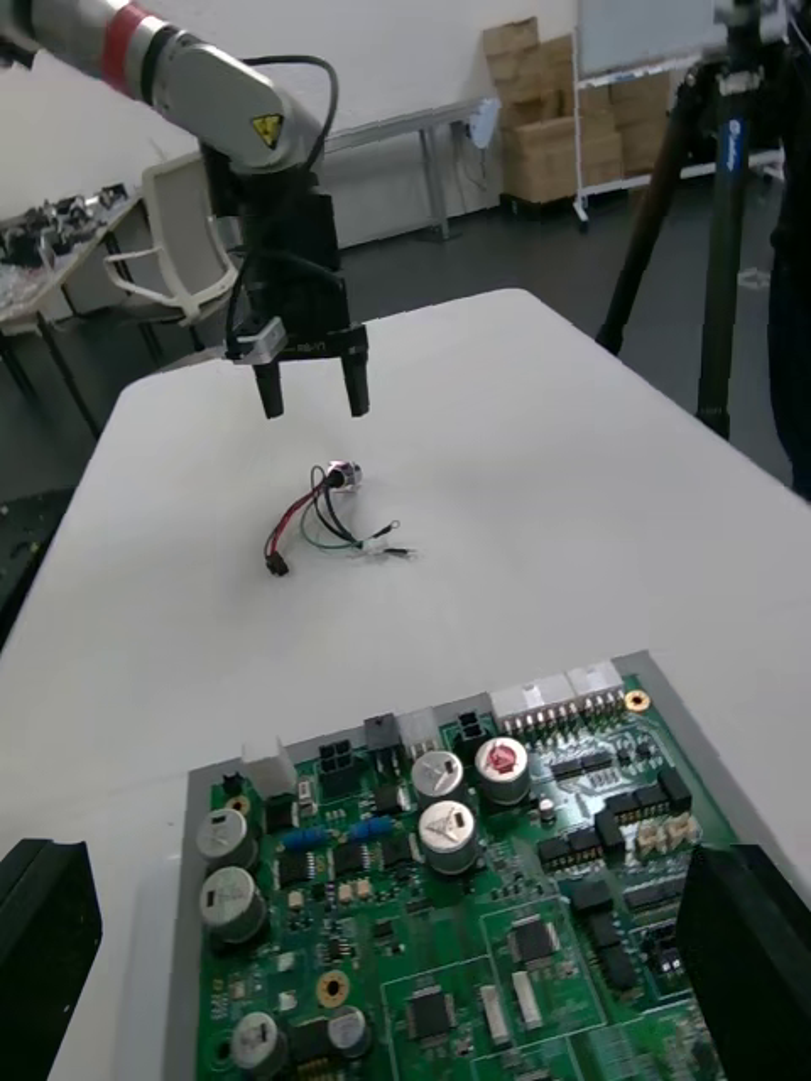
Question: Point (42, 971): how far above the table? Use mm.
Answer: 272

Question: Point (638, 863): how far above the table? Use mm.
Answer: 147

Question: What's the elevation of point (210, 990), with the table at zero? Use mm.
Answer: 146

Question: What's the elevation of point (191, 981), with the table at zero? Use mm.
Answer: 146

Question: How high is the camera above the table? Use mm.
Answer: 356

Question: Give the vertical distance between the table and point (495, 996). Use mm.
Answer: 148

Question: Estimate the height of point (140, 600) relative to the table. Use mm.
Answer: 0

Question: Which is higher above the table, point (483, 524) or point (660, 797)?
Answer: point (660, 797)

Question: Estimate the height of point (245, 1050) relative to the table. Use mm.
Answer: 158

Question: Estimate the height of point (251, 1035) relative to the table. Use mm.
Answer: 158

